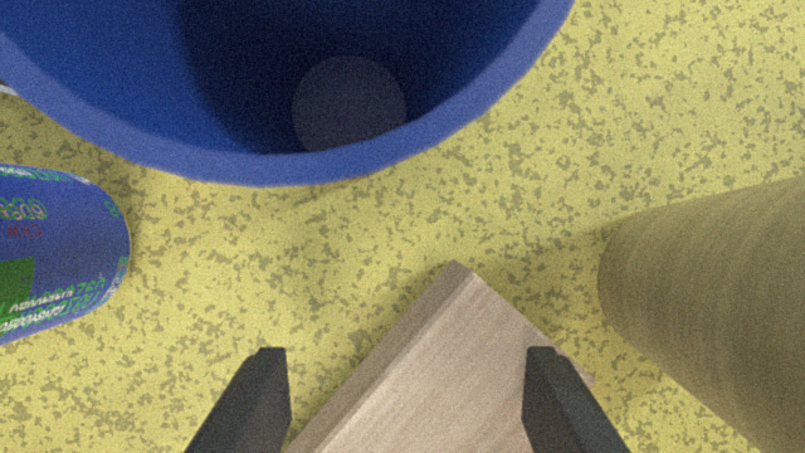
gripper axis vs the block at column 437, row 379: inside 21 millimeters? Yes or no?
Yes
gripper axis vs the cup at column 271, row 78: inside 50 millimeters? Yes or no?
No
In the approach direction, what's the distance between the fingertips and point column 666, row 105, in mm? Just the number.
69
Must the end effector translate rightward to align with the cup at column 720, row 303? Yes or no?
Yes
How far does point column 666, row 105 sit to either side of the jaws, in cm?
10.0 right
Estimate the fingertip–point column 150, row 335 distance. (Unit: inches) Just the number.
4.0
